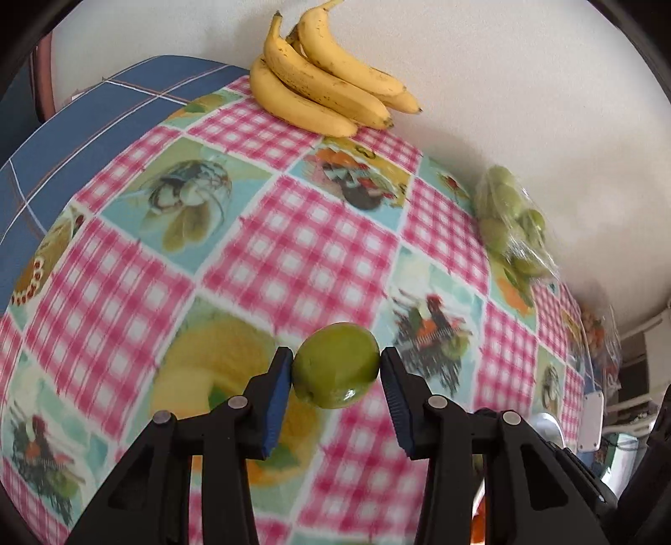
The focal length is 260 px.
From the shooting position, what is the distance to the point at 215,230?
17.4cm

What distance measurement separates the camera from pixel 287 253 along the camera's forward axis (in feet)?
0.618

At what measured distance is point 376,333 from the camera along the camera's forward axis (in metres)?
0.190

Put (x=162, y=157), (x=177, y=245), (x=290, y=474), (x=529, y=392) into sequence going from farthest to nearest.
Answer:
(x=529, y=392) > (x=162, y=157) > (x=177, y=245) > (x=290, y=474)

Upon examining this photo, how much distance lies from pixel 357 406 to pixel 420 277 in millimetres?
127

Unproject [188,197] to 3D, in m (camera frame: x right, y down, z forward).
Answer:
(-0.118, -0.074, 0.176)

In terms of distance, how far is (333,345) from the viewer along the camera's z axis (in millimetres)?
111

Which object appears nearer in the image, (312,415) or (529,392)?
(312,415)

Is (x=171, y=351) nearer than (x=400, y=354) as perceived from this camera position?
Yes

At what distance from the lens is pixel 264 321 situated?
0.164m

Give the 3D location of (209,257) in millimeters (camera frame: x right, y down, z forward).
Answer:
(-88, -22, 165)

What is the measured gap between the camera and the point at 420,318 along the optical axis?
209 mm

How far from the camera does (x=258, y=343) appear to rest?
15.7 centimetres

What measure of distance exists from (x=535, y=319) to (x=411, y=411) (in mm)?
329

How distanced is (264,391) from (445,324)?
0.598ft

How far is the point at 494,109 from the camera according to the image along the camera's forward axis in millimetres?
240

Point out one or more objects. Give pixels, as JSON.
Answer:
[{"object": "white wall", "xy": [503, 84]}]
